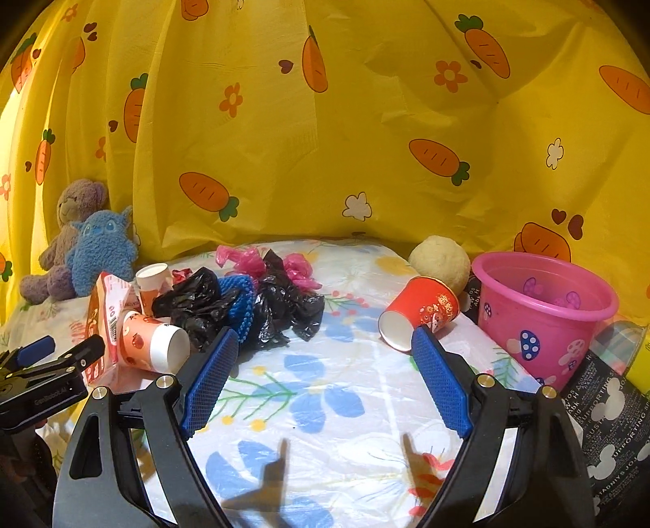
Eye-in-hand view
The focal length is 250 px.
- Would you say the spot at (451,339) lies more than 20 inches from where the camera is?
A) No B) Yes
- A
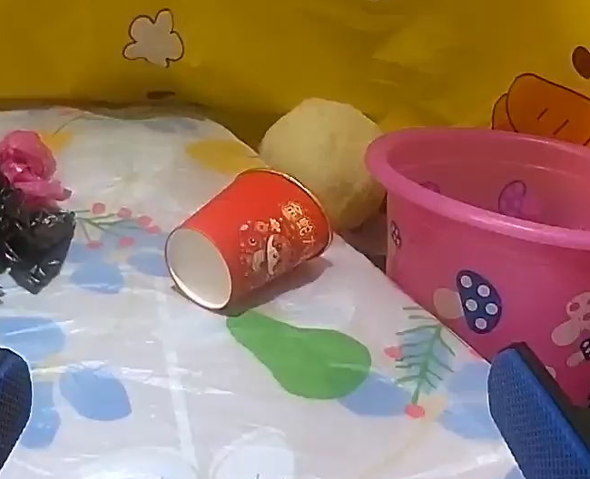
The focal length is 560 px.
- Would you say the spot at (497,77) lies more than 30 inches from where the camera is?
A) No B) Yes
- A
